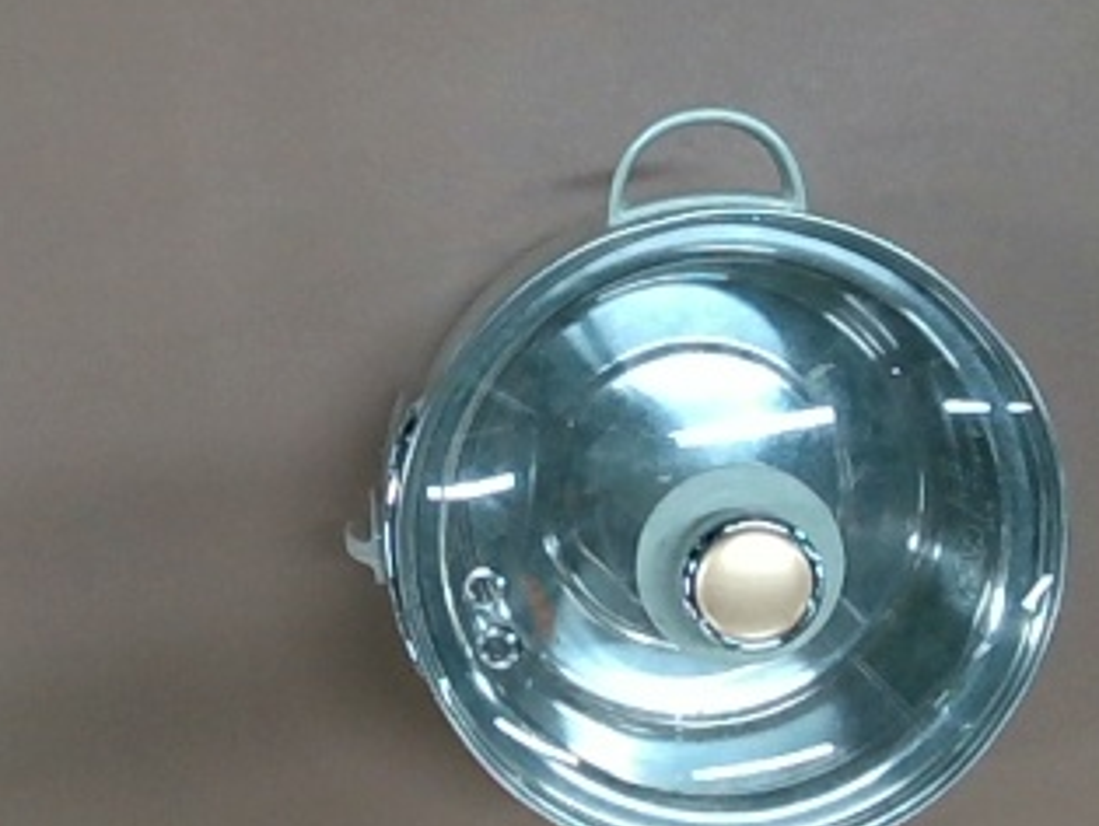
**Question:** Quick check: the pot at (729, 565) wider than 17 centimetres? (Y/N)
**Answer:** Y

**Question:** How far into the scene is the pot at (729, 565), counting from the camera? Round it. Don't use digits.
**Answer:** forty-four centimetres

